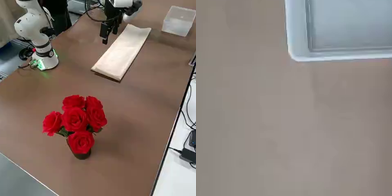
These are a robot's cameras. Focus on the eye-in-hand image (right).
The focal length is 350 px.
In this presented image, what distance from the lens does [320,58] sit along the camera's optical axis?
0.511 meters

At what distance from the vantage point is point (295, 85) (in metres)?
0.619

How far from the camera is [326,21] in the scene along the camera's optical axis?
0.596 metres

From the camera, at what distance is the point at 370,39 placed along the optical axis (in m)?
0.584

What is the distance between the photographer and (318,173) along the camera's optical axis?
63.0 cm

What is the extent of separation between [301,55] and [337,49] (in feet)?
0.293

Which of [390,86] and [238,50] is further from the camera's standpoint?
[238,50]

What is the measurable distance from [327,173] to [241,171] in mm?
154

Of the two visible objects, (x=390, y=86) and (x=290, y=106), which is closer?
(x=390, y=86)

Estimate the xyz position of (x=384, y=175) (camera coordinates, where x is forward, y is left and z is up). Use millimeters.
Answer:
(605, -159, -138)

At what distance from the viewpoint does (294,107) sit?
0.624 m

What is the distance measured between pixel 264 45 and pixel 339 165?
0.245 m

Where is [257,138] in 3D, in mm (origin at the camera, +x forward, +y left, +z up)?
(645, 61, -72)

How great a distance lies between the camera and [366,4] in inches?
22.79

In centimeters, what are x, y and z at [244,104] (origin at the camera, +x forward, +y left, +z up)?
(64.2, 8.3, -1.1)

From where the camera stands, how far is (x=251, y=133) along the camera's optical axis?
646 millimetres

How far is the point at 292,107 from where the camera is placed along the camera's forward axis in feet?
2.051

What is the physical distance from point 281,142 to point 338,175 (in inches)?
4.60

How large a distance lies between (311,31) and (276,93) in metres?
0.123

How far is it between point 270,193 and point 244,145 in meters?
0.099
